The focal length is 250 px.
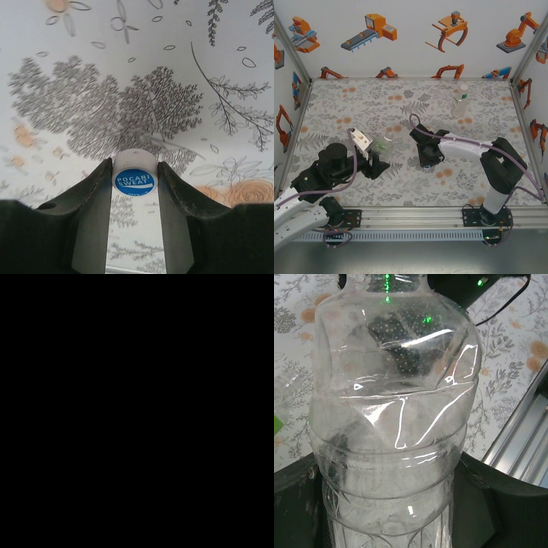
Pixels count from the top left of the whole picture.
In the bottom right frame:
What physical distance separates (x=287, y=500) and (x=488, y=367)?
434mm

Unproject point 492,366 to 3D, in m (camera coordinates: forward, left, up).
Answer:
(0.453, -0.145, 0.081)

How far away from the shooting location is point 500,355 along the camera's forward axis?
465mm

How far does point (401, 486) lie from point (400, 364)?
0.035 metres

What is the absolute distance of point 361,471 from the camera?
0.228 feet

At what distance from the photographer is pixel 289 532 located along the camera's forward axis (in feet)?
0.219

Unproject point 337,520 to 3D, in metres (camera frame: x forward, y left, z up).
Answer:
(0.086, 0.026, -0.039)

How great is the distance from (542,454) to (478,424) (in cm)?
11.5

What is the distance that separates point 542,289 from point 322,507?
0.637m

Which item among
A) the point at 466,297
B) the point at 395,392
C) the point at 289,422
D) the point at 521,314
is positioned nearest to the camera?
the point at 395,392

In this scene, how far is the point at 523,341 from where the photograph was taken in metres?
0.491

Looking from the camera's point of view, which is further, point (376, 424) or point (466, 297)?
point (466, 297)

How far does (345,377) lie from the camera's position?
0.066 m

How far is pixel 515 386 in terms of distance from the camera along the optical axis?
1.471ft

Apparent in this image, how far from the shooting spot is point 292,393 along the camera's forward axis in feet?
1.158

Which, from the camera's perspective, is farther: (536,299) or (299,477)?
(536,299)

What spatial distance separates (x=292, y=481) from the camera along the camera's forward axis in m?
0.078
